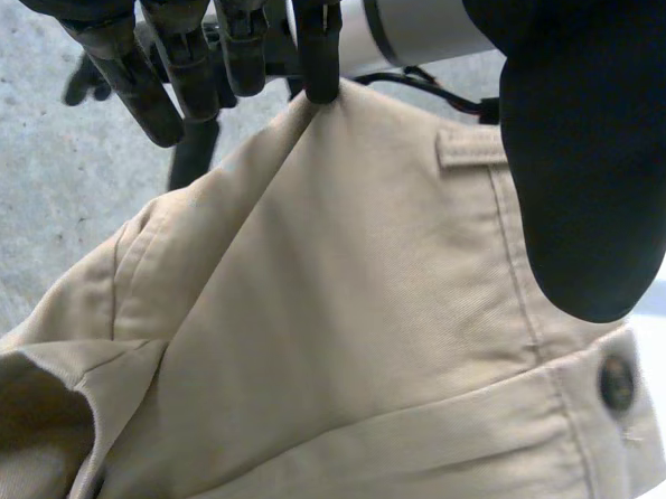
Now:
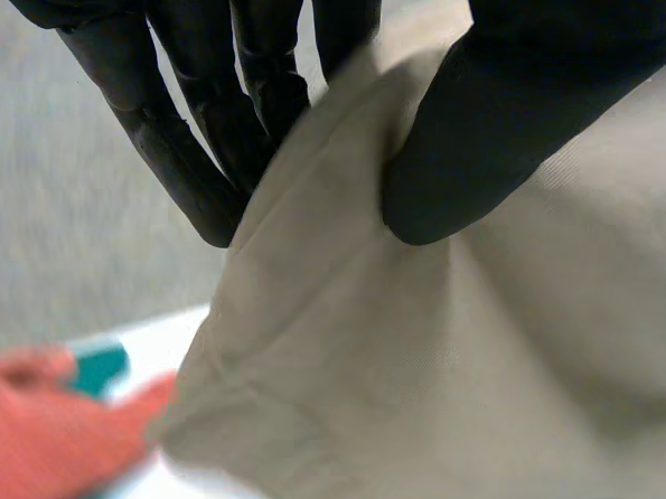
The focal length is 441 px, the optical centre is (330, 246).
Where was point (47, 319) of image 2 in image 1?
out of view
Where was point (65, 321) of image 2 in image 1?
out of view
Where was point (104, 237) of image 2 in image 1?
out of view
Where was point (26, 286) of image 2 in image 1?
out of view
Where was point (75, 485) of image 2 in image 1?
out of view
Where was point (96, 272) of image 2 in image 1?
out of view
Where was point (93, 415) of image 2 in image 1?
out of view
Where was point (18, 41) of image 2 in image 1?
out of view
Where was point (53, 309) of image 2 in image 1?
out of view
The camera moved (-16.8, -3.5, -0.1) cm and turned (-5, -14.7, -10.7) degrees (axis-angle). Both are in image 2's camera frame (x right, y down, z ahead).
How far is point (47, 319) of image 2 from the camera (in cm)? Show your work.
Same point in image 1: out of view, so can't triangulate
Depth by eye ≈ 61.9 cm
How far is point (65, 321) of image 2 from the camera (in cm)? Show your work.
Same point in image 1: out of view, so can't triangulate
Depth by eye ≈ 62.9 cm
